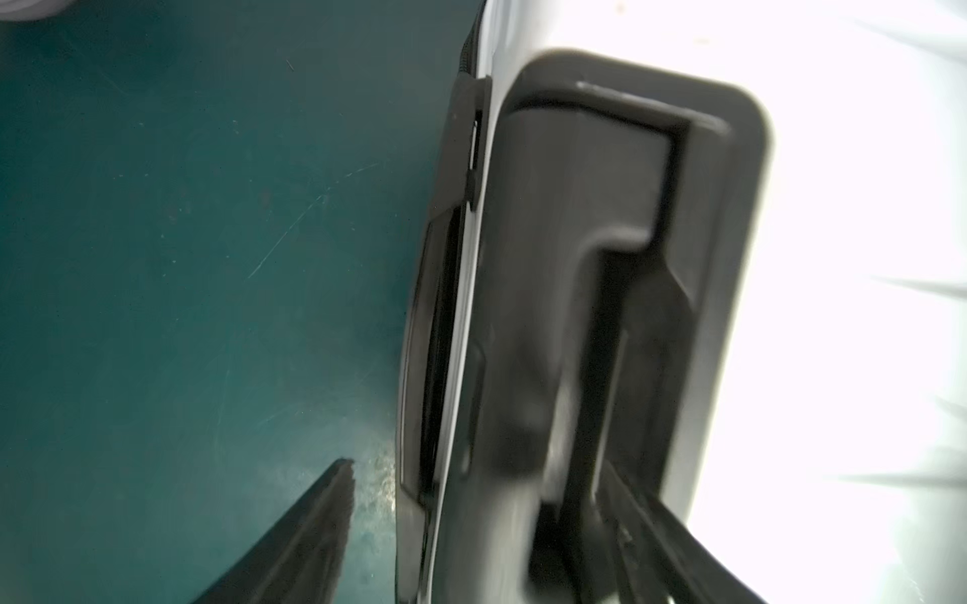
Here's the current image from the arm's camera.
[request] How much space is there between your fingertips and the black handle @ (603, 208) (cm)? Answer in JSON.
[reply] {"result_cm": 7.8}
